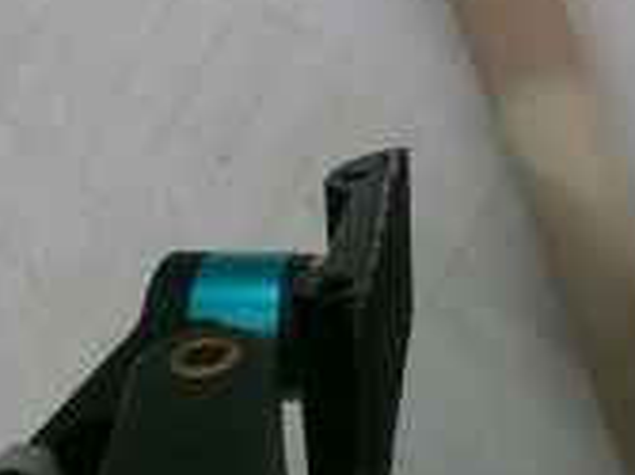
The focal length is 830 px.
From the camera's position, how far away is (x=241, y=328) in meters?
0.08

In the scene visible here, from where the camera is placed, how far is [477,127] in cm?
14.2

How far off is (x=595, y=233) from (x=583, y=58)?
31 millimetres

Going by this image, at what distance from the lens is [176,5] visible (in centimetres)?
19.4

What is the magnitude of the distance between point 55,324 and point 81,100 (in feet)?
0.17

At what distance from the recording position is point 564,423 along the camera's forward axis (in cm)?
12.3

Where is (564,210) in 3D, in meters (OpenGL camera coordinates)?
(0.039, 0.004, -0.127)

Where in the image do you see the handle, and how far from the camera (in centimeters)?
(549, 131), 13.1 centimeters

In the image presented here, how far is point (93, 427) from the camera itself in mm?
74

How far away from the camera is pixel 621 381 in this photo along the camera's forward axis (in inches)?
4.61

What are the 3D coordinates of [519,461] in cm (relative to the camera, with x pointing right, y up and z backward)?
(3.1, -3.5, -12.6)

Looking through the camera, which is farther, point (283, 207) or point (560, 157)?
point (283, 207)

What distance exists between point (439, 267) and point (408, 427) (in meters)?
0.03

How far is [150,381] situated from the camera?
70mm

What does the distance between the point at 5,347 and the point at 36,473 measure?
0.14m

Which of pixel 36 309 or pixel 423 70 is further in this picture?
pixel 36 309

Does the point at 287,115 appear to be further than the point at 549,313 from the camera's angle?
Yes

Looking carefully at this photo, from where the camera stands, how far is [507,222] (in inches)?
5.32
